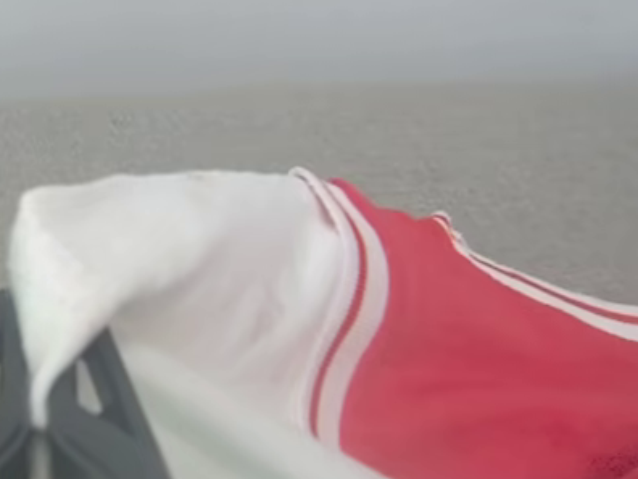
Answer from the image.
(1) Is the point at 12,126 in front of the point at 542,47, as seen from the camera?
Solution: yes
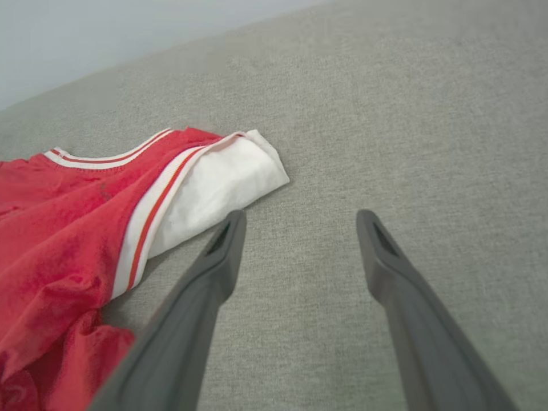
(2) Is the point at 496,48 in front of the point at 334,238, as seen from the camera?
Solution: no
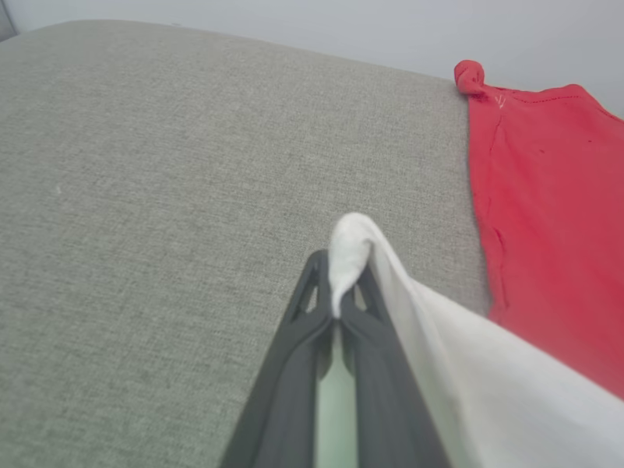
(3) Is the point at 302,239 in front of the point at 154,358, as seen from the camera?
Solution: no
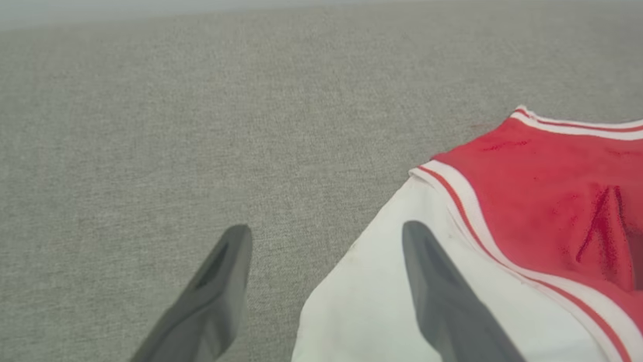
(4) Is the point at 163,103 in front of the point at 492,212, as seen from the camera?
Solution: no
